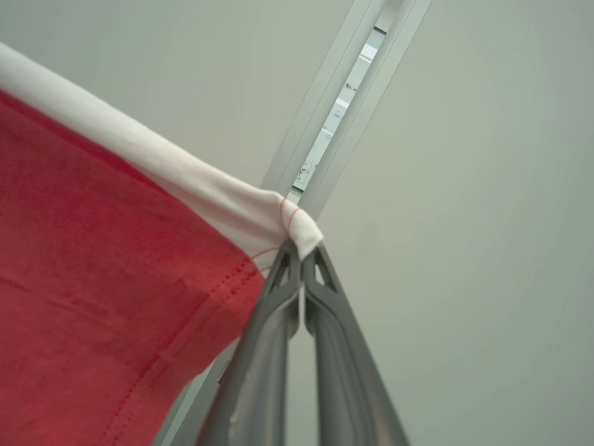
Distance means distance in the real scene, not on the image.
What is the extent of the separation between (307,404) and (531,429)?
12.65 inches

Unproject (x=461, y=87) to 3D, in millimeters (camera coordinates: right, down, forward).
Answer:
(213, -175, 396)

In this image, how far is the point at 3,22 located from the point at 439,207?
24.93 inches

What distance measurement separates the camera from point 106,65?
0.39 metres

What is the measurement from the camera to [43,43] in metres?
0.39

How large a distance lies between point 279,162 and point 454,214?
0.24 metres

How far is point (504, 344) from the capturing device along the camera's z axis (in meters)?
0.42

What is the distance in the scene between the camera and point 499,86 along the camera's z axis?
39.6cm

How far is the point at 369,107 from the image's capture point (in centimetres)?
39.8

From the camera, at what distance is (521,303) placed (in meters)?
0.42

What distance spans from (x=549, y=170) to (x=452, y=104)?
0.518ft

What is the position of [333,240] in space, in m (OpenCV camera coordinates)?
(0.049, 0.023, 0.410)

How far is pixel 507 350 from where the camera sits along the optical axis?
0.42m

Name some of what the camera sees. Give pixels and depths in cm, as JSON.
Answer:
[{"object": "ribbed metal rail", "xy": [342, 104], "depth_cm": 39.9}]

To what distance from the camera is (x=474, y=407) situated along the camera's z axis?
42.1cm
